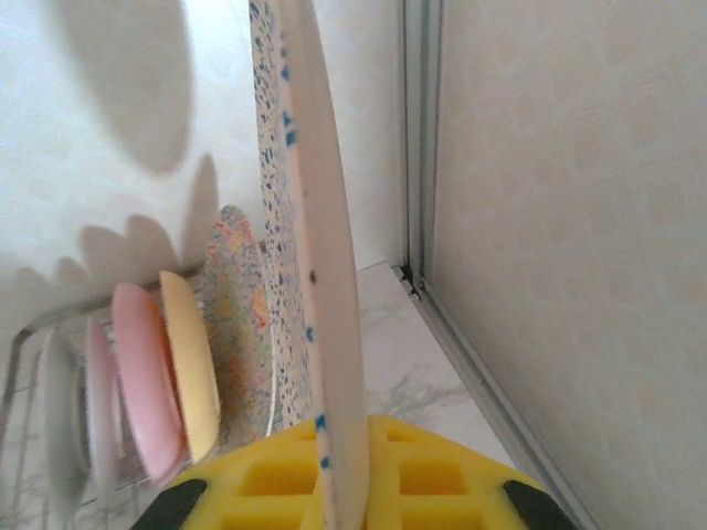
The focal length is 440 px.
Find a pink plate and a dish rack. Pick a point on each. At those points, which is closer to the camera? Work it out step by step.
Pink plate: at (144, 356), depth ≈ 34.9 cm
Dish rack: at (25, 505), depth ≈ 46.4 cm
Comparison: 34.9 < 46.4
Closer: pink plate
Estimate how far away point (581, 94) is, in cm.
28.2
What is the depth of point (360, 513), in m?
0.06
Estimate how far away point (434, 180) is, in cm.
53.2
